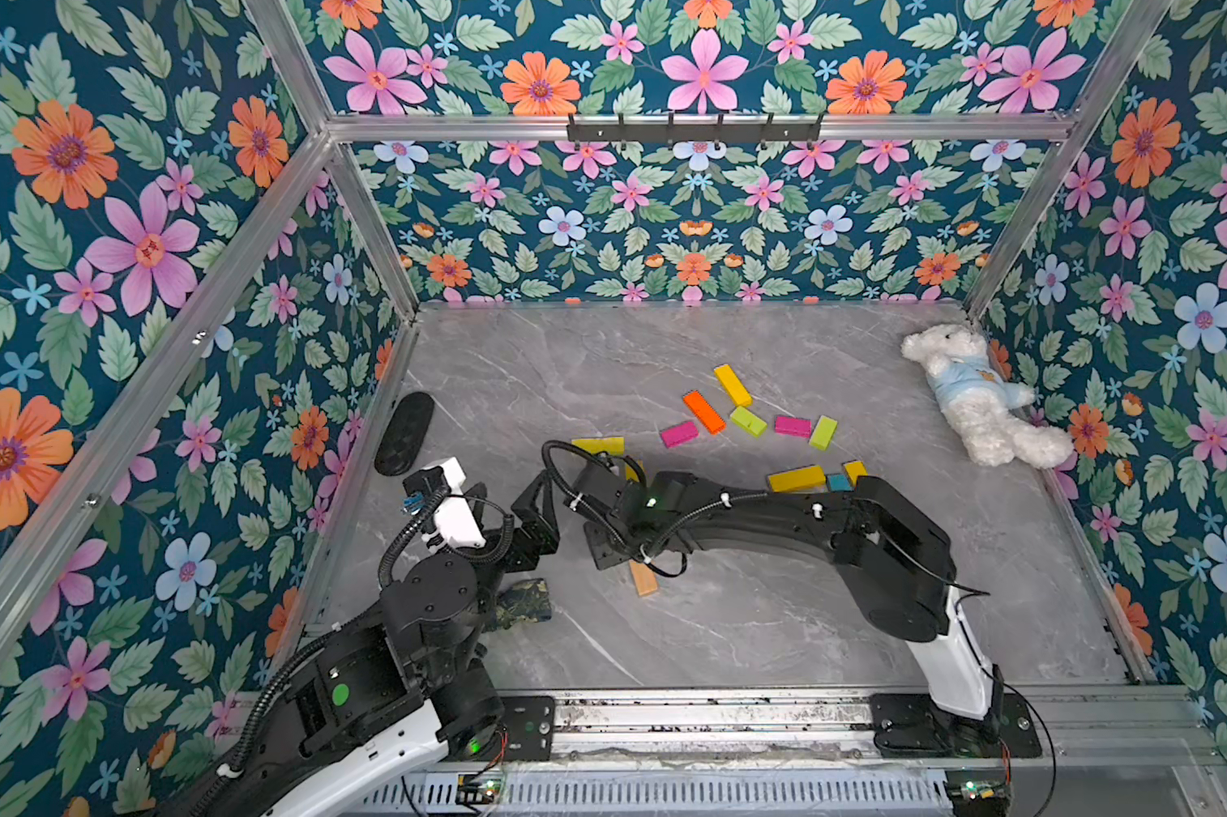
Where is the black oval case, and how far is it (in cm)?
(407, 428), 100.8 cm
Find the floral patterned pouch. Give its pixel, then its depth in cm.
(534, 601), 83.4 cm
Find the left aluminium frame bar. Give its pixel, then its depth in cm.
(1, 604), 47.7 cm
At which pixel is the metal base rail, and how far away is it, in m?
(1103, 726), 0.764 m
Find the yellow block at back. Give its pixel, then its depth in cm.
(730, 381), 109.5 cm
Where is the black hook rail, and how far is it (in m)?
(720, 131), 0.935 m
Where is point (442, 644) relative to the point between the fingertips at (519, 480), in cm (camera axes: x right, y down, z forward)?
-1.9, 9.7, -18.7
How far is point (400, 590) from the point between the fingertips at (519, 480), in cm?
21.6
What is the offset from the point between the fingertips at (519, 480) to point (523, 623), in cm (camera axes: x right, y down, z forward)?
-3.1, 23.2, 15.3
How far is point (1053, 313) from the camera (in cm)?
103.6
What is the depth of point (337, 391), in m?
1.03
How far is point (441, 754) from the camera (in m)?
0.62
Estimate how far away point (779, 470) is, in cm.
99.1
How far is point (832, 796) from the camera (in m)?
0.71
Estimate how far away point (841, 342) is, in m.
1.17
